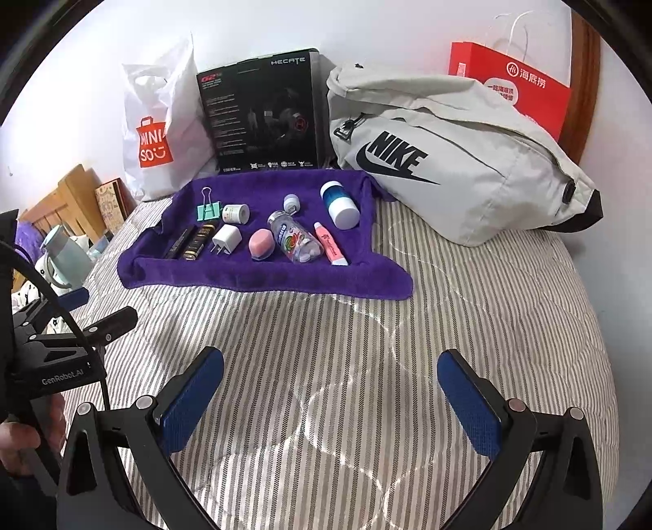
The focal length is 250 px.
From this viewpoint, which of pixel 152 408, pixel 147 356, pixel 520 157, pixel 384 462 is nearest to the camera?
pixel 152 408

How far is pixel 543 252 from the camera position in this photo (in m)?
0.30

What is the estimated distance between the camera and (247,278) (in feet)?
0.86

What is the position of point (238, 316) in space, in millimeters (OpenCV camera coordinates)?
(-102, 43, 261)

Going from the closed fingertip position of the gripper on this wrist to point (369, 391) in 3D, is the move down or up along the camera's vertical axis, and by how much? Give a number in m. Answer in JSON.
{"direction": "down", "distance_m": 0.065}

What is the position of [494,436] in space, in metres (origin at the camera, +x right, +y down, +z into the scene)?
(0.052, 0.051, 0.055)

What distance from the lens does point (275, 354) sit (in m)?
0.23

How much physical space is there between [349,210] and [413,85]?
0.21m

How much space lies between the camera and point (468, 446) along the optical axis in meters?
0.16

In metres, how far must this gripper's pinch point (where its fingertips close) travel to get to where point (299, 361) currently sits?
0.11

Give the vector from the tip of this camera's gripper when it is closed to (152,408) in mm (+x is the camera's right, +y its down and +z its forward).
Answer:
(-62, 8, -69)

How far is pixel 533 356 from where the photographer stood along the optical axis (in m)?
0.20

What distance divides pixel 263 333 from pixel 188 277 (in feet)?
0.41

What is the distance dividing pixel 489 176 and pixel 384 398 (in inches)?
9.98

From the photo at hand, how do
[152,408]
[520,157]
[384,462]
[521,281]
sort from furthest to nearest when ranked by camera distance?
[521,281] → [520,157] → [384,462] → [152,408]

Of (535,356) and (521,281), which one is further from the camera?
(521,281)

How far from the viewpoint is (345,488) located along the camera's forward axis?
0.15m

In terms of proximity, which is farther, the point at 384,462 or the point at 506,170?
the point at 506,170

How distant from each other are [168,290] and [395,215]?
1.109 feet

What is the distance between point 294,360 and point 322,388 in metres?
0.04

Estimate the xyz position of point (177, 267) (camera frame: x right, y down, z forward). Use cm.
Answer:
(-19.0, -1.2, 26.8)

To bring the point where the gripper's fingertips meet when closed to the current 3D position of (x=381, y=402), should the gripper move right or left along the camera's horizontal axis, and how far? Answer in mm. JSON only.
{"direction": "right", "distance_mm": 43}

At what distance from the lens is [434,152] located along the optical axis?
0.852 ft

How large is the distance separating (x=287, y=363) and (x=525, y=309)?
0.29 meters

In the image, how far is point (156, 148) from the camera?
1.087 ft

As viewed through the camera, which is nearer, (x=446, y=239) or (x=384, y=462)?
(x=384, y=462)

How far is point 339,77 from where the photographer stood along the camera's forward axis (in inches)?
11.54
